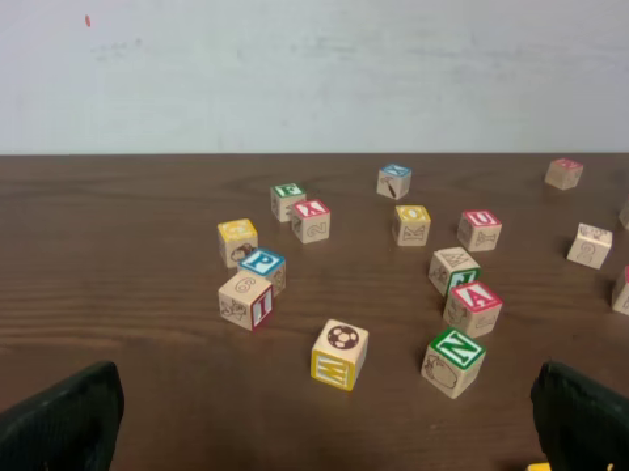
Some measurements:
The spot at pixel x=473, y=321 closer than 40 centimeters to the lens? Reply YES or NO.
YES.
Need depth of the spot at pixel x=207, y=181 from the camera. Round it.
53 centimeters.
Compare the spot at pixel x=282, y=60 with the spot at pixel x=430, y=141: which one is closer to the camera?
The spot at pixel x=282, y=60.
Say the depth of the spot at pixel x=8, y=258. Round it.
39 centimeters.
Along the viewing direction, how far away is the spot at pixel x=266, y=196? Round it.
50 centimeters.
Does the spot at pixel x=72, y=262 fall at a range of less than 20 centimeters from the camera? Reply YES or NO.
NO.
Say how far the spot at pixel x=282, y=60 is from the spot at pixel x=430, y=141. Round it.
24 centimeters.
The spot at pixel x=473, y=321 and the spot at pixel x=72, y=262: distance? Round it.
35 centimeters.
